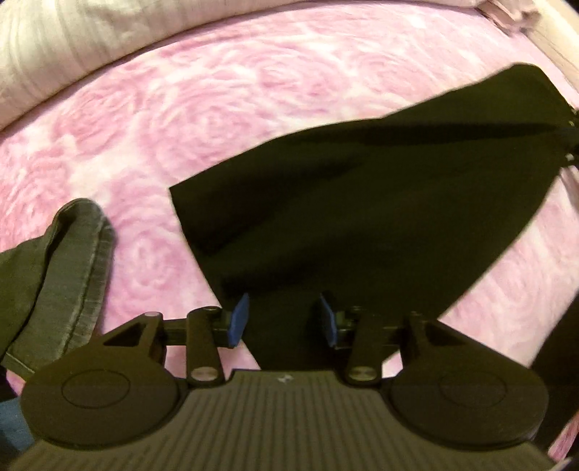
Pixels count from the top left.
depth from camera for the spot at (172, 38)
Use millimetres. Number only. 247
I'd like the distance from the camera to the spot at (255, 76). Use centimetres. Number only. 23.8
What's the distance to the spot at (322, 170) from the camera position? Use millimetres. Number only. 198
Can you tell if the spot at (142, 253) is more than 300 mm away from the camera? no
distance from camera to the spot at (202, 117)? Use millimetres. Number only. 217
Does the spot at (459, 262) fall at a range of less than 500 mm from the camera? yes
